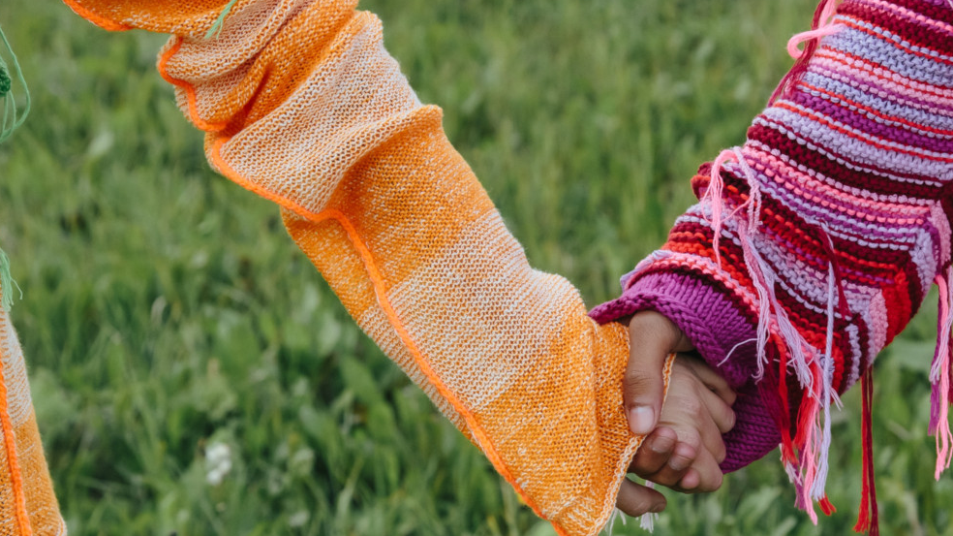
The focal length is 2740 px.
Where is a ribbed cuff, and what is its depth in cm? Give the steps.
Pixel: (711, 346)
Edges: (654, 272), (777, 445)
Apparent size = √((777 − 654)² + (445 − 272)²) = 212 px
Actual size ≈ 10.5 cm
Distance from the camera = focal length × actual size / apparent size = 2740 × 10.5 / 212 = 135.7 cm
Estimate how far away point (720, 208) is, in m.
1.353
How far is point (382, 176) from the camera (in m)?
1.256
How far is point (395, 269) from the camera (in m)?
1.273
